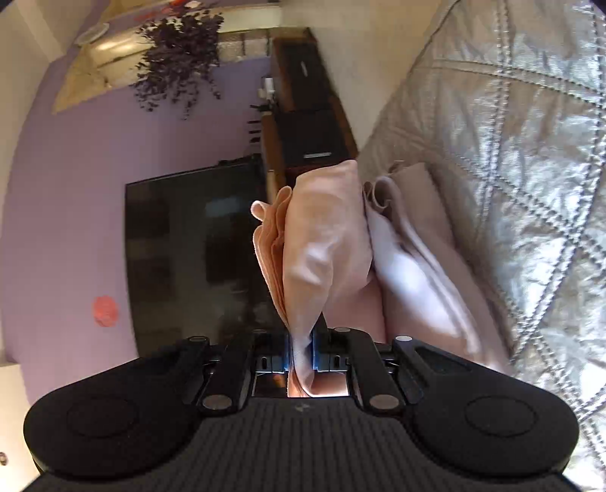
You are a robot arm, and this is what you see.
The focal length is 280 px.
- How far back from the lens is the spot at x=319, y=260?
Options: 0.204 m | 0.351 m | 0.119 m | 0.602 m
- 0.119 m
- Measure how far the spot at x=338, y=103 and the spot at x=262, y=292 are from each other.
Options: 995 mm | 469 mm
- 995 mm
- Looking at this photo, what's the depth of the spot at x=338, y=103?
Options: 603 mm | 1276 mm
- 1276 mm
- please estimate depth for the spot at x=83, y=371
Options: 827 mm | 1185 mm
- 1185 mm
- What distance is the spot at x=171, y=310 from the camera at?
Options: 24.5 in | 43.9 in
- 43.9 in
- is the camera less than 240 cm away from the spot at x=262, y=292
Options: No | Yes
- Yes
